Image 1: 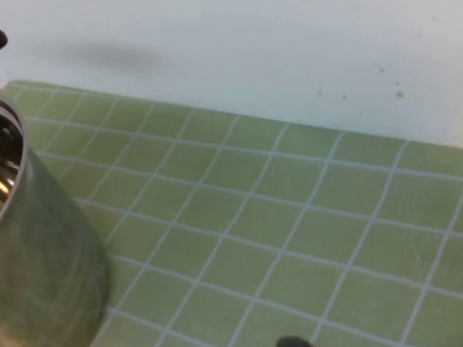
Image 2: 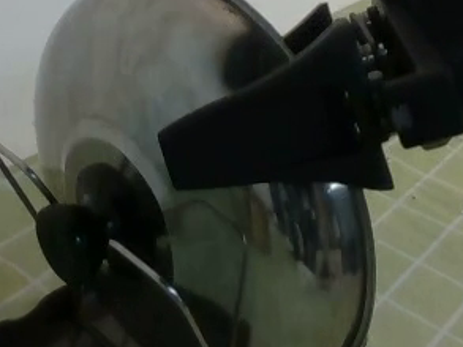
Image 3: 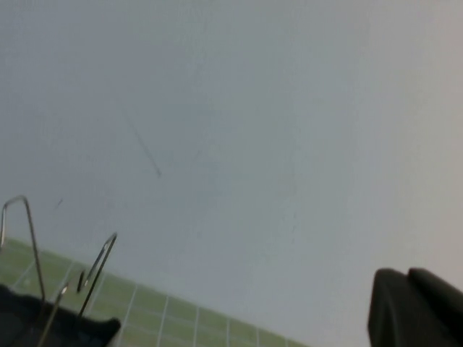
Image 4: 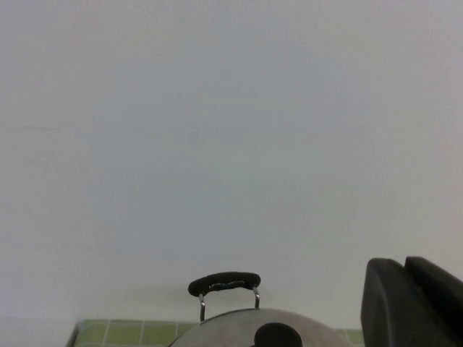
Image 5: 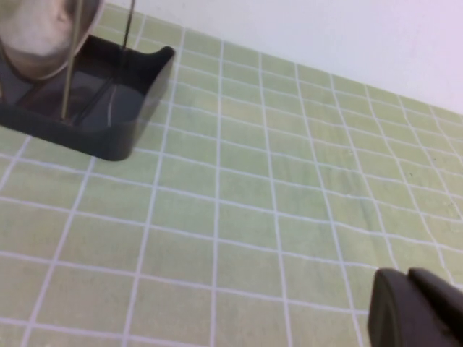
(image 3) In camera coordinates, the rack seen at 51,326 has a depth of 20.4in.
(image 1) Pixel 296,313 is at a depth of 15.1in.
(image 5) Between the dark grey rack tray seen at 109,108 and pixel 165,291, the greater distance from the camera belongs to the dark grey rack tray seen at 109,108.
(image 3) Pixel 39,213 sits 24.1in from the camera.
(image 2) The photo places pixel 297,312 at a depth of 16.3in.
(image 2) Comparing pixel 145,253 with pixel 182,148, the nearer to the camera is pixel 182,148.
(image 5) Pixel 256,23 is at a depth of 21.1in.
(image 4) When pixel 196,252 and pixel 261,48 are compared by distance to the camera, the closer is pixel 261,48.
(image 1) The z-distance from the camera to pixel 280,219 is 17.2in.
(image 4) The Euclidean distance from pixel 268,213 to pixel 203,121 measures 5.9in.
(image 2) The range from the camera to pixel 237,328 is 17.0in.
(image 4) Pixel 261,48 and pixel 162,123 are 5.6in apart.
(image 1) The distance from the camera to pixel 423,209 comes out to 15.8in.
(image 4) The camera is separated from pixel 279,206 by 22.1in.
